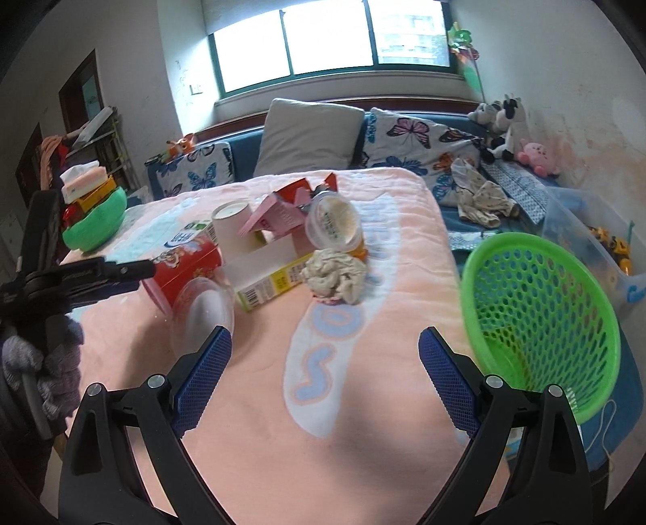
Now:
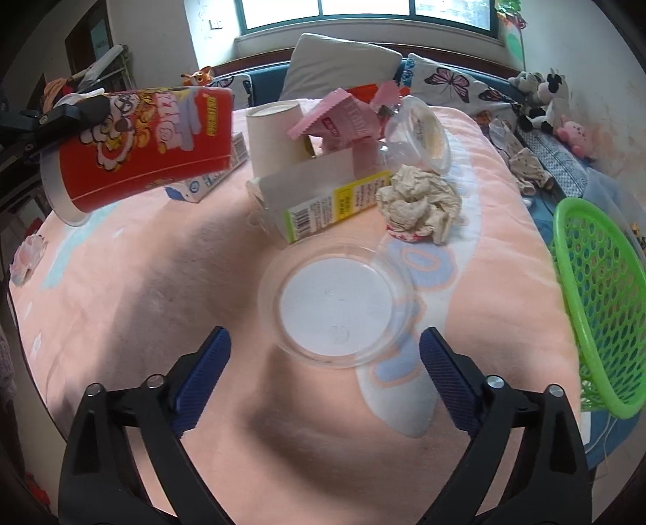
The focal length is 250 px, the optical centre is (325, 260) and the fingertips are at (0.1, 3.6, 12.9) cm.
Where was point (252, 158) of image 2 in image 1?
[220, 247]
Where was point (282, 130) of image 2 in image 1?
[236, 228]
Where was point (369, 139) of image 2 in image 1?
[301, 227]
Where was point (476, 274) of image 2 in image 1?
[378, 323]
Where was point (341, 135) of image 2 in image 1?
[276, 229]
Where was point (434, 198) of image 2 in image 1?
[341, 272]
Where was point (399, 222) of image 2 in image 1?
[317, 292]
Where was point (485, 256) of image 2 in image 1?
[389, 308]
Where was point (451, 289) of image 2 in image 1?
[357, 337]
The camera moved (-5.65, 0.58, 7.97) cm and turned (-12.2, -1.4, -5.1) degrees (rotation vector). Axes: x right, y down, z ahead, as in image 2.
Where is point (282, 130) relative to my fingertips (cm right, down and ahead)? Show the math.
In image 1: (236, 228)
Lens distortion: noticeable, but triangulation still works here
Corrected for the turn = (236, 228) rotated by (12.2, 1.4, 5.1) degrees = (244, 164)
Shift in x = 244 - 282 = -38 px
Pixels from centre = 244 - 325 = -81 px
Depth = (focal length * move right - pixels from centre * move ahead) / shift = (250 * (-5.65) - (-81) * 7.97) / (-38) = (-1412.5 - (-645.57)) / (-38) = -766.93 / (-38) = 20.2 cm
Right of the camera ~ -3.9 cm
Down from the camera ~ -11.9 cm
From the fingertips = (right, down, depth) - fingertips = (-3.9, -11.9, 20.2) - (0.1, 3.6, 12.9) = (-4.0, -15.5, 7.3) cm
Would closing now pinch that exact spot? no
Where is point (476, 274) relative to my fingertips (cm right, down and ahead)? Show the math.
In image 1: (378, 323)
Lens distortion: too large to triangulate
Estimated depth ~ 16.2 cm
Right of the camera ~ 11.3 cm
Down from the camera ~ 1.0 cm
From the fingertips = (right, down, depth) - fingertips = (11.3, 1.0, 16.2) - (0.1, 3.6, 12.9) = (11.2, -2.6, 3.3) cm
Would closing now pinch that exact spot? no
